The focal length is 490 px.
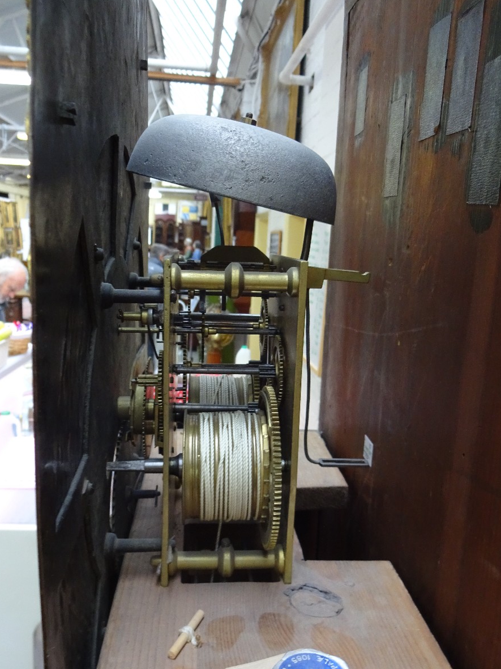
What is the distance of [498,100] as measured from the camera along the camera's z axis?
33.5 inches

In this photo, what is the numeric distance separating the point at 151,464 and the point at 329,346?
3.32 feet

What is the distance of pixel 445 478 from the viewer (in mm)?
1021

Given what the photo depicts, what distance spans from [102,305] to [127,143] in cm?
55

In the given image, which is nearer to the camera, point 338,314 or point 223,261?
point 223,261

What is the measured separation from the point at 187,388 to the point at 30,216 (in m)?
0.87

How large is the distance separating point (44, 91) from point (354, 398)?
1.25 metres

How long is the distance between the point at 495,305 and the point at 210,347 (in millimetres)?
3200

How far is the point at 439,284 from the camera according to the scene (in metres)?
1.06

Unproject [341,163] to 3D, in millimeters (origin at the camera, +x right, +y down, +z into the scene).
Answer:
(336, -629, 1793)

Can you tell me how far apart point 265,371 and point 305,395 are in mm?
1510

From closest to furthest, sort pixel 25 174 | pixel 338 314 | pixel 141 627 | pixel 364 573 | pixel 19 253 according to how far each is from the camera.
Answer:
pixel 141 627 < pixel 364 573 < pixel 338 314 < pixel 19 253 < pixel 25 174

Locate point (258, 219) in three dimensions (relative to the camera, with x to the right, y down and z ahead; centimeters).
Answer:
(8, -120, 509)

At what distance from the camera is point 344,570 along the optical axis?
3.67 feet

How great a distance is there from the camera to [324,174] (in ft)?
3.39

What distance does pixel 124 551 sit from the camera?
110 centimetres

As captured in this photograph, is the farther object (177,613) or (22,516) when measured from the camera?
(22,516)

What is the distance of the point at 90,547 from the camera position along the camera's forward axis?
952 mm

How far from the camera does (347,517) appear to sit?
161 centimetres

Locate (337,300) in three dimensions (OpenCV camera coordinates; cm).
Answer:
(32, -13, 180)

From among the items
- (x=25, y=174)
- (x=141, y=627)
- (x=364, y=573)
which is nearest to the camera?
(x=141, y=627)

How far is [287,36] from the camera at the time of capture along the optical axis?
3146 mm

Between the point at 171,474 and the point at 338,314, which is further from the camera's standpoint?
the point at 338,314
